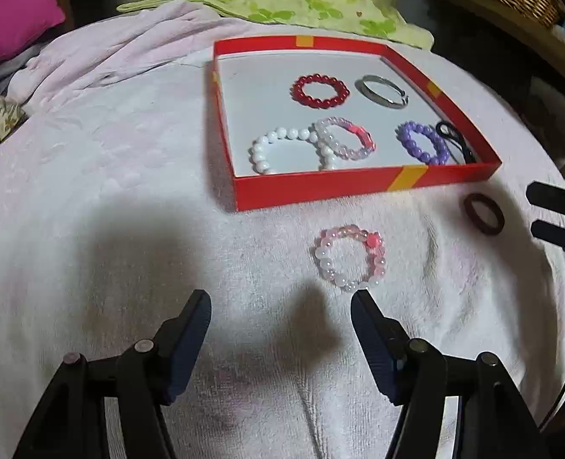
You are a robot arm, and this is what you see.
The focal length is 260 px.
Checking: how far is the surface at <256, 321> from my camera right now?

Close to 13.7 centimeters.

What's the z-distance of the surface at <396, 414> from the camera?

The depth is 11.1 centimeters.

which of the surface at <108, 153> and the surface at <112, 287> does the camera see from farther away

My answer is the surface at <108, 153>.

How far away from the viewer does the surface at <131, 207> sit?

Maybe 16.8 centimeters.

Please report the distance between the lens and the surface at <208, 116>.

I'd estimate 22.9 centimeters.

